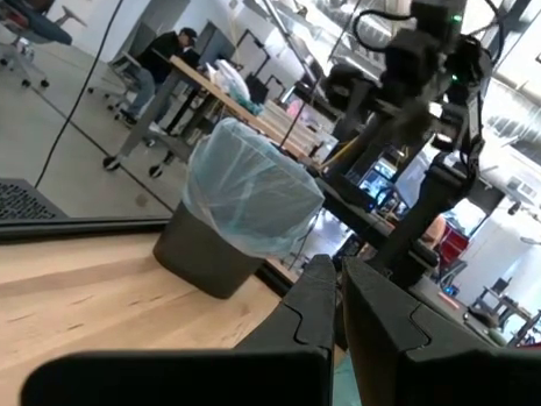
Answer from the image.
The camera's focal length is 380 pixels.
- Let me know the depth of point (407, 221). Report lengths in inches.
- Point (407, 221) sits about 28.0 in away.
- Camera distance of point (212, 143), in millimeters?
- Maybe 517 mm.
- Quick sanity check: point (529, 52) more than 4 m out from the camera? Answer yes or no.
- No
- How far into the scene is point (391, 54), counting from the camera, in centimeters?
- Roughly 43.9 cm.
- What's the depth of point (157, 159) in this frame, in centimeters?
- Depth: 345.1 cm.
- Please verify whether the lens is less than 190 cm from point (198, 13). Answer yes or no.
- No
